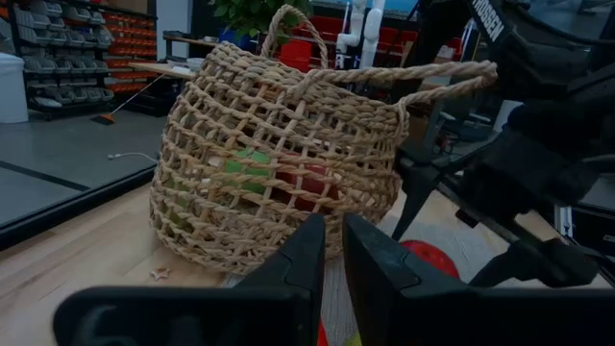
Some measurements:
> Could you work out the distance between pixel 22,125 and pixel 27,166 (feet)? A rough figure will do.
4
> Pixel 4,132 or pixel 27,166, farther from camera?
pixel 4,132
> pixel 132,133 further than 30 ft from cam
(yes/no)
No.
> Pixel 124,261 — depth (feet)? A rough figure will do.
1
